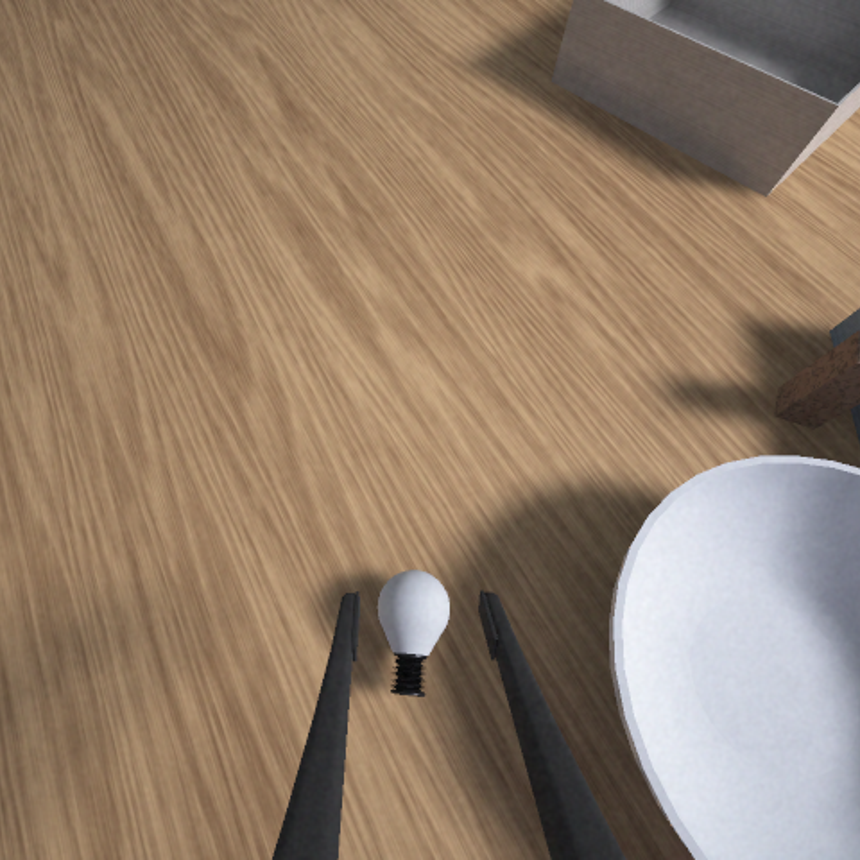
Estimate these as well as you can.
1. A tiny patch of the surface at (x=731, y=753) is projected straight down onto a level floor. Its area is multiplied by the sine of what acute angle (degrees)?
86
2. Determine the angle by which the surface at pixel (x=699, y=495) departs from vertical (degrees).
21
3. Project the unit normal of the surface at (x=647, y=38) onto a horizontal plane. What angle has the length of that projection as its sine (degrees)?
90
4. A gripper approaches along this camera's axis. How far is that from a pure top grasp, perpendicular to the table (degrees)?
26
